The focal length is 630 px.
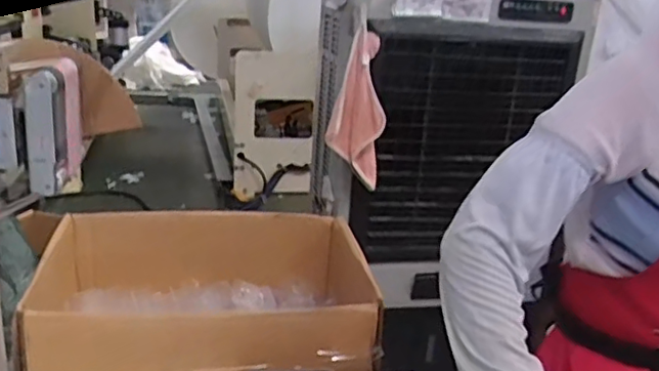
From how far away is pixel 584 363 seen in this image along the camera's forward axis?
0.84m

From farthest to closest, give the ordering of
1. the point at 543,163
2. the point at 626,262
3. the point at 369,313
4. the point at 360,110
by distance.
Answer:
the point at 360,110, the point at 369,313, the point at 626,262, the point at 543,163

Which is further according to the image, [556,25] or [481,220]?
[556,25]

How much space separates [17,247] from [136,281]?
68.7 cm

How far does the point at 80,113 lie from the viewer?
1466 millimetres

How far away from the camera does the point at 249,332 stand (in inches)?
38.59

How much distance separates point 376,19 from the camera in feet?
5.29

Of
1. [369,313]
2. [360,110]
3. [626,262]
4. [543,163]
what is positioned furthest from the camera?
[360,110]

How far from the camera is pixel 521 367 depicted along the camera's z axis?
66.7cm

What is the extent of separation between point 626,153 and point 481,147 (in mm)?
1111

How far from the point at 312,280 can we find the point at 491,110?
78.3 cm

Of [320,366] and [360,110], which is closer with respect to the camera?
[320,366]

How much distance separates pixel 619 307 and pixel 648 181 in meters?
0.19

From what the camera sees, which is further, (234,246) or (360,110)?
(360,110)

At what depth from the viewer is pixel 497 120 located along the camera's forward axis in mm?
1817

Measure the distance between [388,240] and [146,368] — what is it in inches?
40.79

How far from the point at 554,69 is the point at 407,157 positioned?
0.49m

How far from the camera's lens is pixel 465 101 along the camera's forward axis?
5.812 ft

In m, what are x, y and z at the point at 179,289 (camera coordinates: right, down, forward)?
(-0.313, 0.217, 1.307)

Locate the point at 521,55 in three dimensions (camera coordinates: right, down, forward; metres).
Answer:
(0.536, -0.361, 1.749)

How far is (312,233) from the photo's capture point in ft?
4.44

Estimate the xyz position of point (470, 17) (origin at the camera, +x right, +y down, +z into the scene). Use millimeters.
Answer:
(372, -443, 1657)

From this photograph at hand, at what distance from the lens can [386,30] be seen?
64.05 inches
